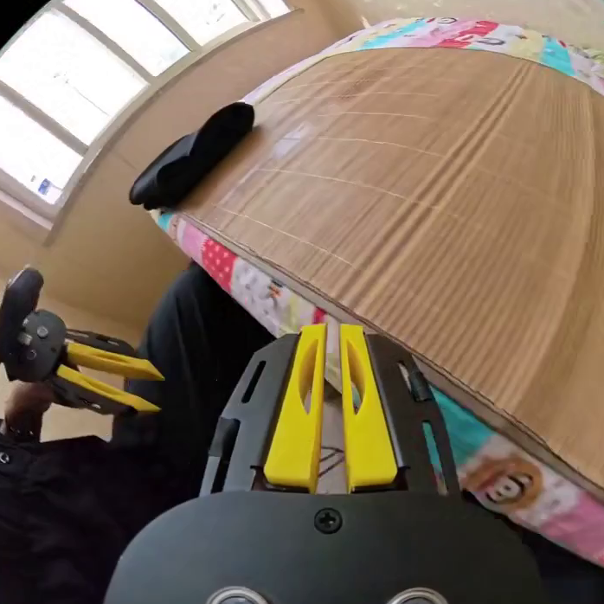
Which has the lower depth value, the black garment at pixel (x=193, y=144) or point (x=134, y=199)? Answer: The black garment at pixel (x=193, y=144) is nearer the lens.
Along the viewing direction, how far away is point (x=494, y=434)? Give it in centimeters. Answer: Close to 12 centimeters.
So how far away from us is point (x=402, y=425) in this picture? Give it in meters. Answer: About 0.06 meters from the camera.
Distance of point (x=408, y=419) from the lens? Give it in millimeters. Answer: 65 millimeters from the camera.
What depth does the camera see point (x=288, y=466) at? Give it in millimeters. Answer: It's about 56 millimeters away.
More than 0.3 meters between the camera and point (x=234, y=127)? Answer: yep
